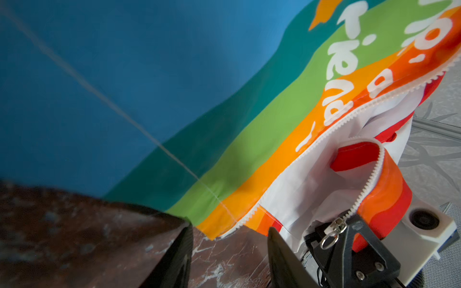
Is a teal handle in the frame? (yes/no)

no

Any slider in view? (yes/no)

yes

